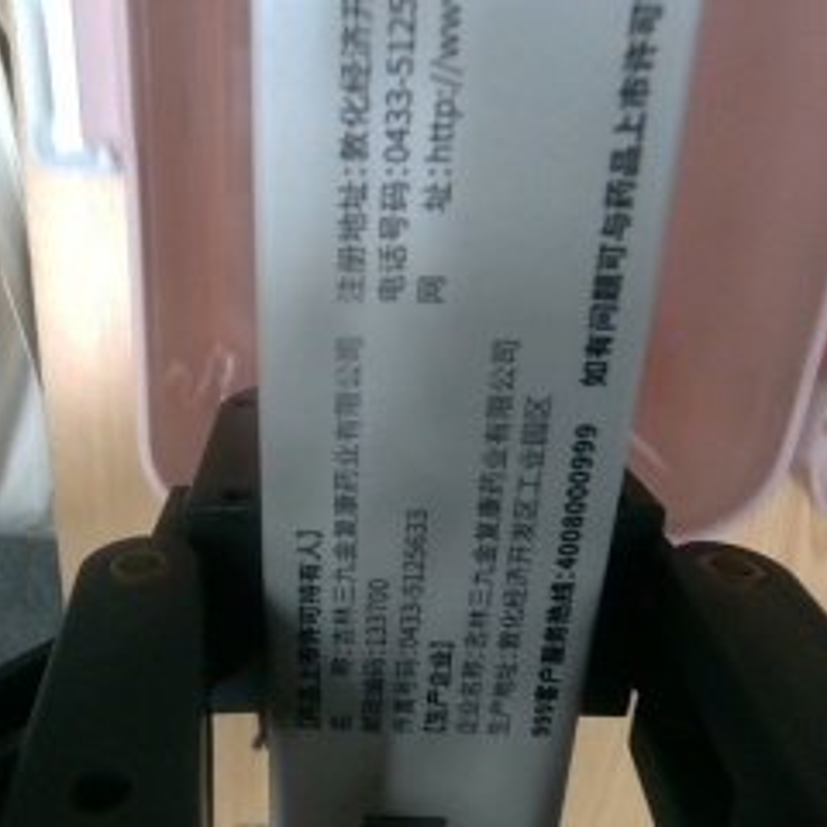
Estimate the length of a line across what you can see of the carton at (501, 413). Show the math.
Real span ≈ 3.2 cm
Edges: (263, 413), (632, 413)
Span in pixels = 632 - 263 = 369 px
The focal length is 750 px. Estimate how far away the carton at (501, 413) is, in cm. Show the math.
Distance = focal length · real span / span in pixels = 750 · 3.2 / 369 = 6.5 cm
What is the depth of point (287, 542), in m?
0.071
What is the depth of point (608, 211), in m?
0.059
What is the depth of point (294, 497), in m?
0.070
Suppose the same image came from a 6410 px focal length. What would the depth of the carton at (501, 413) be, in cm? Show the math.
Distance = focal length · real span / span in pixels = 6410 · 3.2 / 369 = 55.6 cm
